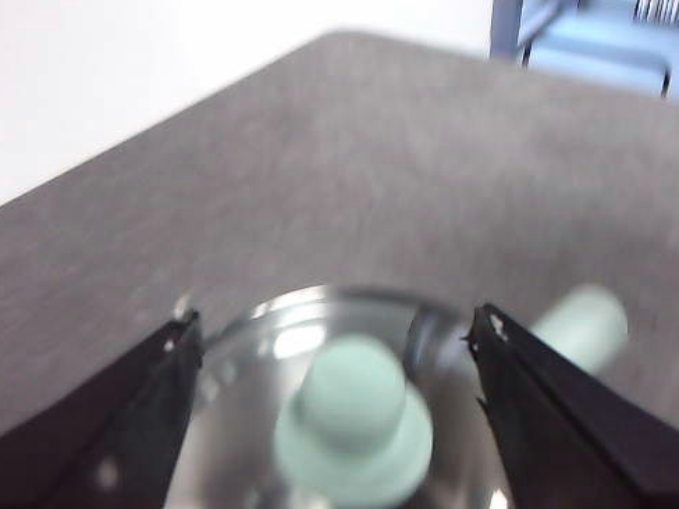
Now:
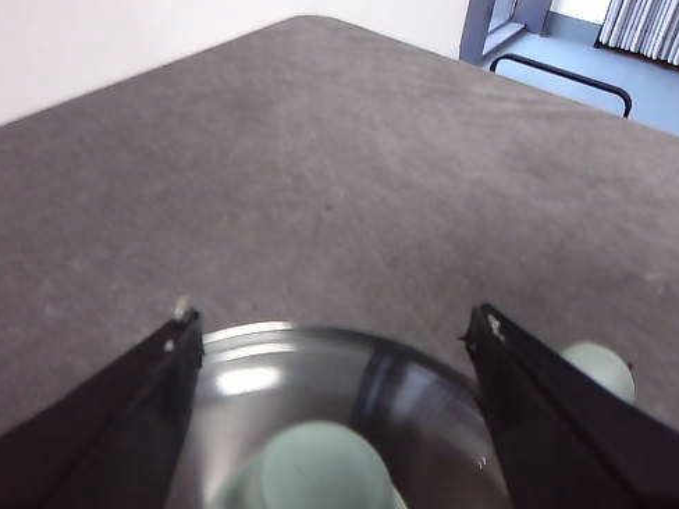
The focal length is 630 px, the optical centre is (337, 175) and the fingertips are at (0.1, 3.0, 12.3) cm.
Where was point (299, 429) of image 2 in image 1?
[340, 349]
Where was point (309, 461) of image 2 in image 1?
[348, 369]
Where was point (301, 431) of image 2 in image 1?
[341, 351]
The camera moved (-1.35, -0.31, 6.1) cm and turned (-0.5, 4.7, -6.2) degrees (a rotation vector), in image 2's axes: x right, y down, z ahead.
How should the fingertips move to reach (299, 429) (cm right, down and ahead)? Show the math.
Match in image 1: (340, 349)
Lens distortion: small
Without the rotation = (340, 349) rotated by (0.5, -4.7, 6.2) degrees = (270, 340)
Shift in y = 340 - 429 = -89 px
Pixels from centre = 340 - 175 = 165 px
Depth = (focal length * move down - pixels from centre * move ahead) / shift = (630 * (-0.31) - 165 * 6.1) / (-89) = (-195.3 - 1006.5) / (-89) = -1201.8 / (-89) = 13.5 cm
Right of the camera = (x - centre x) * depth / focal length = (299 - 337) * 13.5 / 630 = -0.8 cm
Down from the camera = (y - centre y) * depth / focal length = (429 - 175) * 13.5 / 630 = 5.4 cm
Offset = (right, down, depth) - fingertips = (-0.8, 5.4, 13.5) - (0.1, 3.0, 12.3) = (-0.9, 2.4, 1.2) cm
Between the fingers? no
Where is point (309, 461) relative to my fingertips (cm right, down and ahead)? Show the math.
Match in image 1: (348, 369)
Lens distortion: small
Without the rotation = (348, 369) rotated by (0.5, -4.7, 6.2) degrees = (276, 361)
Shift in y = 361 - 461 = -100 px
Pixels from centre = 361 - 175 = 186 px
Depth = (focal length * move down - pixels from centre * move ahead) / shift = (630 * (-0.31) - 186 * 6.1) / (-100) = (-195.3 - 1134.6) / (-100) = -1329.9 / (-100) = 13.3 cm
Right of the camera = (x - centre x) * depth / focal length = (309 - 337) * 13.3 / 630 = -0.6 cm
Down from the camera = (y - centre y) * depth / focal length = (461 - 175) * 13.3 / 630 = 6.0 cm
Offset = (right, down, depth) - fingertips = (-0.6, 6.0, 13.3) - (0.1, 3.0, 12.3) = (-0.7, 3.0, 1.0) cm
Between the fingers? no
